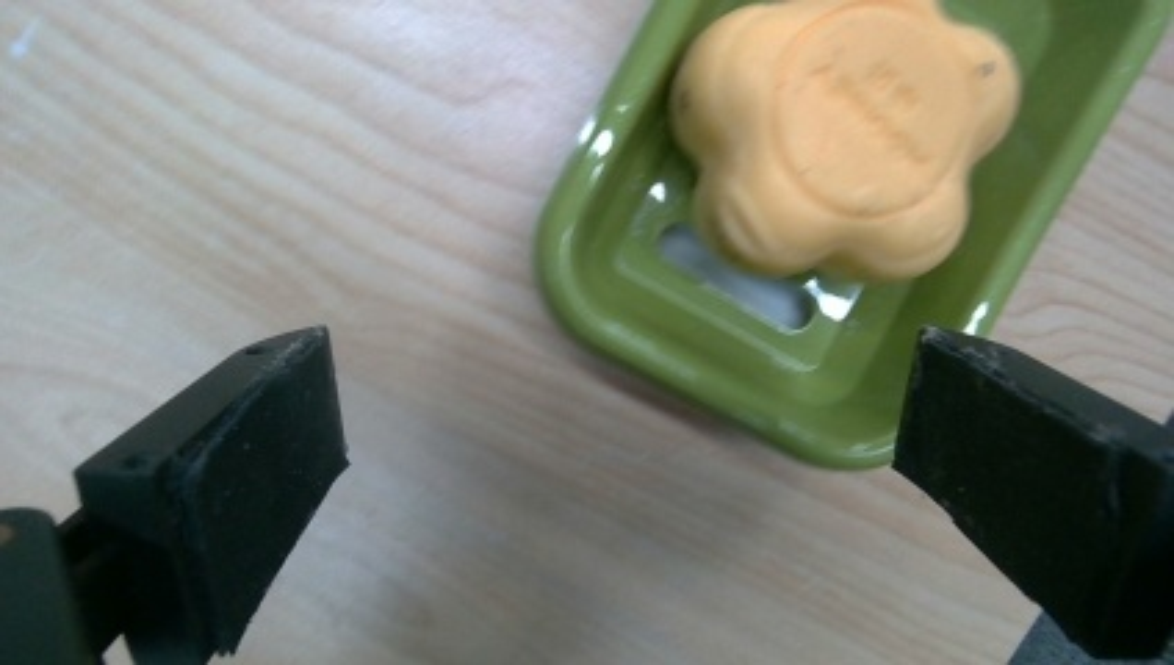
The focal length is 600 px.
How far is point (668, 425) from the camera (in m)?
0.159
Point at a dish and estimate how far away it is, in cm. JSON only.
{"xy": [652, 297], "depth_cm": 14.8}
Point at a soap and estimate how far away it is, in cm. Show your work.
Location: (845, 128)
Opposite edges: (676, 141), (1000, 141)
Apparent size = 1000 - 676 = 324 px
Physical size ~ 6.3 cm
Distance = focal length * physical size / apparent size = 600 * 6.3 / 324 = 11.7 cm
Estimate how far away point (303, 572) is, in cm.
15.6
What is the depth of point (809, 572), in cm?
16.5
